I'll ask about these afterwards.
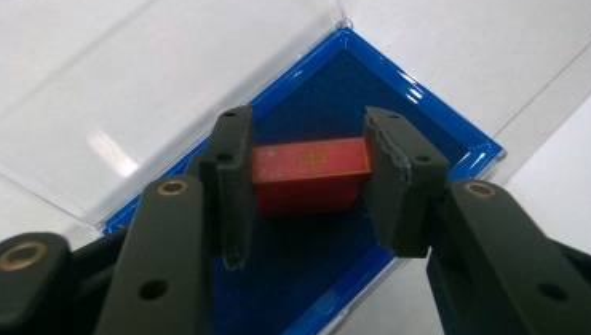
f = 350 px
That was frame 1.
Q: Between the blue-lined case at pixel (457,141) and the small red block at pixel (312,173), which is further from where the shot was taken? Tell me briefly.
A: The blue-lined case, I'd say.
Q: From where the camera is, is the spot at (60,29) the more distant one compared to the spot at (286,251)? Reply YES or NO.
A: YES
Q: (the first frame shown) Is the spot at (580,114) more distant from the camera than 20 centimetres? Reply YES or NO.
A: NO
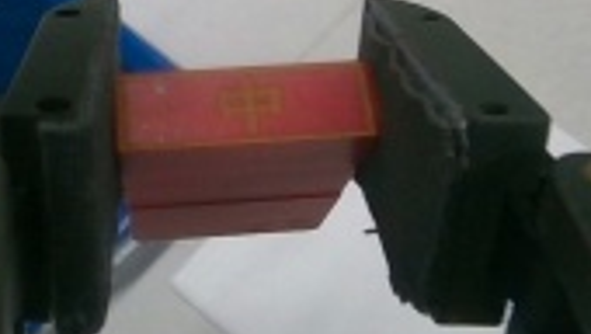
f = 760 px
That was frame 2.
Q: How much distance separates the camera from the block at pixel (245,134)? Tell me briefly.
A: Looks like 9.1 centimetres.
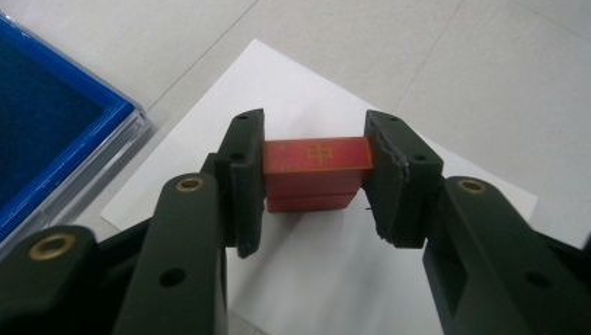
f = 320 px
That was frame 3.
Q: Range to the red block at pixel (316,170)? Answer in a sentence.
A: I'd estimate 9.1 centimetres.
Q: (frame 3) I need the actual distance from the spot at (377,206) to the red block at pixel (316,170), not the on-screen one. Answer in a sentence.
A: I get 2.2 centimetres.
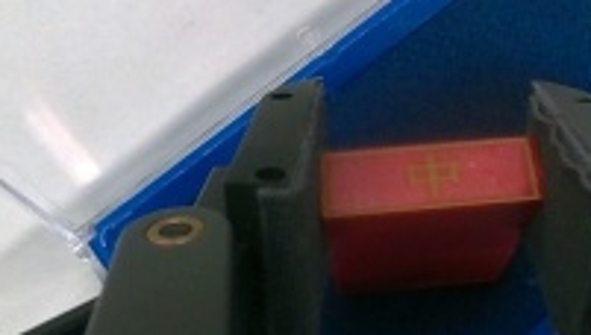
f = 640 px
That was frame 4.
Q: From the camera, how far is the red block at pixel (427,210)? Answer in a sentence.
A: I'd estimate 8.6 centimetres.
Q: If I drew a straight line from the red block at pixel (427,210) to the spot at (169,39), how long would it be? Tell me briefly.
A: Close to 10.9 centimetres.
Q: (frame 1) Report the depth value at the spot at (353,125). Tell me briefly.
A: Approximately 13.9 centimetres.
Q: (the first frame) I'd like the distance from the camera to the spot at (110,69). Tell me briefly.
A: Somewhere near 17.5 centimetres.
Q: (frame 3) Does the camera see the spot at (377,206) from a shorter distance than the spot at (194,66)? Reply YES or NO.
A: YES
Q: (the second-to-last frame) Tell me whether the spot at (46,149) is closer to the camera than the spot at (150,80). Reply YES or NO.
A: YES
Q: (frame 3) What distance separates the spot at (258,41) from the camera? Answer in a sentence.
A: The camera is 15.8 centimetres from the spot at (258,41).
